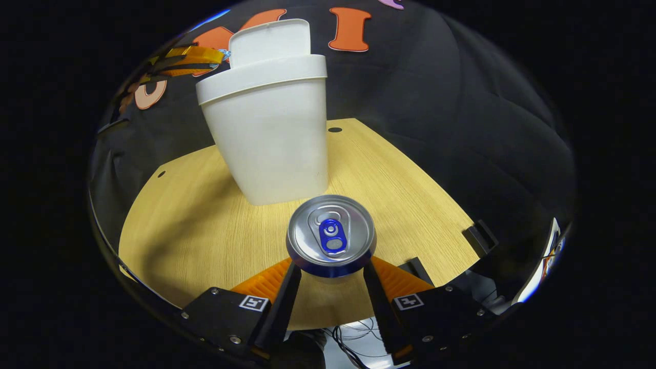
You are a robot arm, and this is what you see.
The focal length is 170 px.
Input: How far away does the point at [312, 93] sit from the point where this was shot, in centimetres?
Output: 16.2 cm
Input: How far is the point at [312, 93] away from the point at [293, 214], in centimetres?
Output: 15.6 cm
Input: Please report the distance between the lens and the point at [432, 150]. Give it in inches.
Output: 23.4 in
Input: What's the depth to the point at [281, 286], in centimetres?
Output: 9.0 cm
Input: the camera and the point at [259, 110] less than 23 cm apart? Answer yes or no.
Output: Yes
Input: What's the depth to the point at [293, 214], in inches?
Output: 4.1 in
